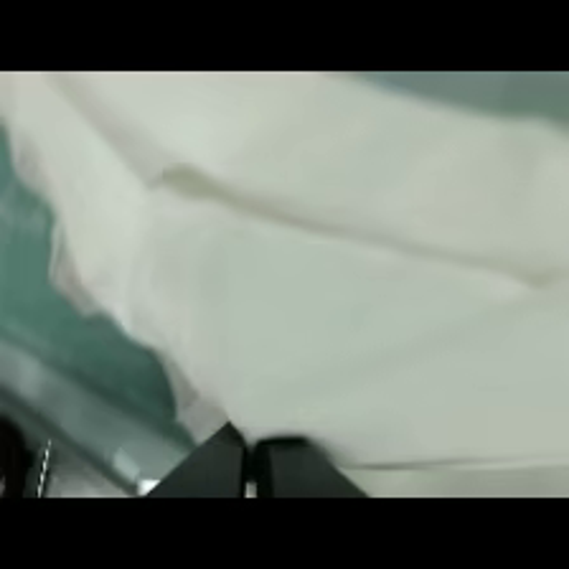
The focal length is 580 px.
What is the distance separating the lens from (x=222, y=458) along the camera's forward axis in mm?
153

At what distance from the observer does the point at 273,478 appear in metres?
0.146

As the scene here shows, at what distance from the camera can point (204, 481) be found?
138 millimetres

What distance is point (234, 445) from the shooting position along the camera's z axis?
163mm

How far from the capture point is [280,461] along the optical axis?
0.506ft
